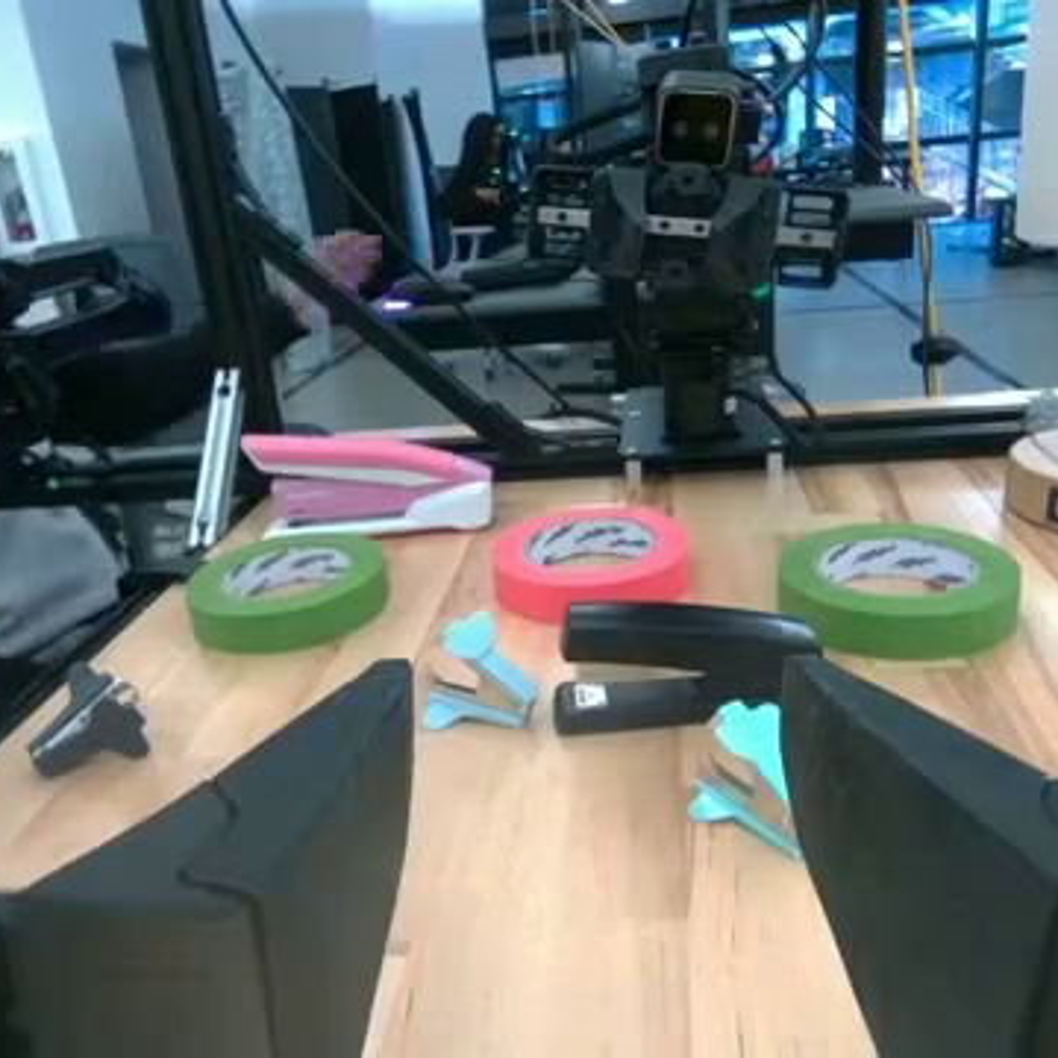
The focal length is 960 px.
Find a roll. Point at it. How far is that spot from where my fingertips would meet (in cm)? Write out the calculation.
Where the fingertips would meet: at (607, 697), depth: about 10.9 cm
Roll: at (950, 621), depth: about 45.1 cm
Ahead = object depth - fingertip depth = 45.1 - 10.9 = 34.2 cm
Right of the fingertips: about 19.6 cm
Down from the fingertips: about 2.3 cm
Straight-line distance = sqrt(ahead^2 + right^2 + down^2) = sqrt(34.2^2 + 19.6^2 + 2.3^2) = 39.5 cm
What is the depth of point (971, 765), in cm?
7.7
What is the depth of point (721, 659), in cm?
41.0
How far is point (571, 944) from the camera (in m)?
0.316
